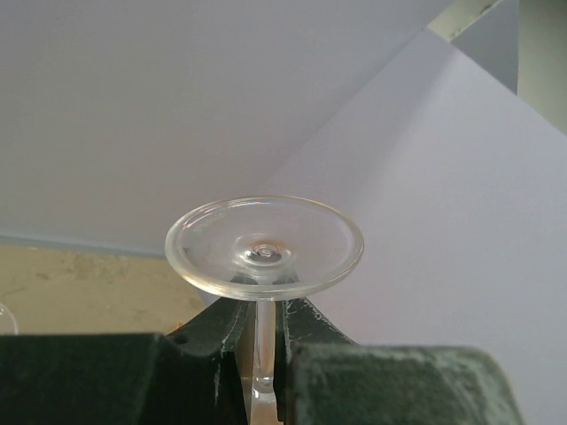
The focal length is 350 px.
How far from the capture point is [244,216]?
138 millimetres

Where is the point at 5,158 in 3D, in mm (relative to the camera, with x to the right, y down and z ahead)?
(-466, -94, 562)

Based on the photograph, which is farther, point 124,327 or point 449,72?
point 449,72

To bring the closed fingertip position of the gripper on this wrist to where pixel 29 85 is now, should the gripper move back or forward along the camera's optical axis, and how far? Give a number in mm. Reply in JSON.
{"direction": "forward", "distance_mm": 354}

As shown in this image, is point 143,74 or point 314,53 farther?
point 314,53

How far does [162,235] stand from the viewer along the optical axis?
94.2 cm

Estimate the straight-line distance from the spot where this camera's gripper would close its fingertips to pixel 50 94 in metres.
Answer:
0.562

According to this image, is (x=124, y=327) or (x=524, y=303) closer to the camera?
(x=524, y=303)

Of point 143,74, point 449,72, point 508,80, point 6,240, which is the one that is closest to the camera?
point 143,74

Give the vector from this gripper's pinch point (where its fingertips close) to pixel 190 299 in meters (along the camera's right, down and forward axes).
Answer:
(-0.257, 0.205, 0.790)

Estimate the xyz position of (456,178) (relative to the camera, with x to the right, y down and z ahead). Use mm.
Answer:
(372, -82, 755)

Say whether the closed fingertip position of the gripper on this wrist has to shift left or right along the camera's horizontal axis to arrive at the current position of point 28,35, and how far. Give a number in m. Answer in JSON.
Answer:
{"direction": "left", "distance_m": 0.341}

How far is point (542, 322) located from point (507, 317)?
57 millimetres

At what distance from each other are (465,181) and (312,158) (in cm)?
38.3

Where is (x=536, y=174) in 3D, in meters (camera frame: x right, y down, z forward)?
(0.500, -0.082, 0.685)

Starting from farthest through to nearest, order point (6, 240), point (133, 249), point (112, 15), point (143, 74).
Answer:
point (133, 249) > point (6, 240) > point (143, 74) > point (112, 15)

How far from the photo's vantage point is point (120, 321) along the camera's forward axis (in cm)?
71.9

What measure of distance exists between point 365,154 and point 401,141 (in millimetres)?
92

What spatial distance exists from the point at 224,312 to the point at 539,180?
0.792 meters

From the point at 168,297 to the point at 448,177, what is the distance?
0.735 m

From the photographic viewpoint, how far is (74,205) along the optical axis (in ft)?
2.318

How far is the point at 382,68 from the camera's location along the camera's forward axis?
87.9 cm

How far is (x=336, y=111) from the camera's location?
92.5 cm

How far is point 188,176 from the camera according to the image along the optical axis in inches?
32.34

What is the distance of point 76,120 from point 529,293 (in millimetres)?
891

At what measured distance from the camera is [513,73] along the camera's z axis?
4.016 feet

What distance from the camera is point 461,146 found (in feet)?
2.492
